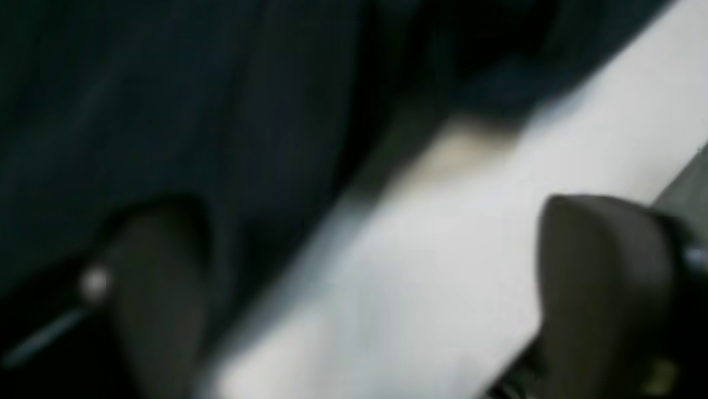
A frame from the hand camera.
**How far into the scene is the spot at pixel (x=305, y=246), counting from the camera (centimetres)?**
about 16.3 cm

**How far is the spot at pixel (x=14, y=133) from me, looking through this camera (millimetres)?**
about 156 mm

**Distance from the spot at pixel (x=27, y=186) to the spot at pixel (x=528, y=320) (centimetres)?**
about 14.8 cm

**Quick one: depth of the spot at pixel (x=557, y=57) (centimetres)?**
about 17.3 cm

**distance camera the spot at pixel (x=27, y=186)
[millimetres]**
about 150 mm

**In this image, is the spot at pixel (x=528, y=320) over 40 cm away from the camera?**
nope

